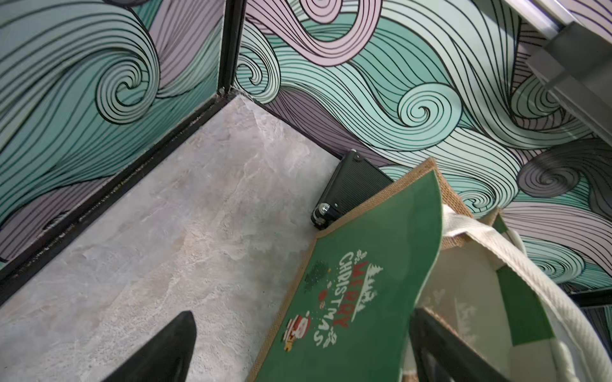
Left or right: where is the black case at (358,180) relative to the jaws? right
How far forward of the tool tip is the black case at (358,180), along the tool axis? 363 millimeters
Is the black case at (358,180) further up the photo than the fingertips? yes
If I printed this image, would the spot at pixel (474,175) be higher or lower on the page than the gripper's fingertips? higher
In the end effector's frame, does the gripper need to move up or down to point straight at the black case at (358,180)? down
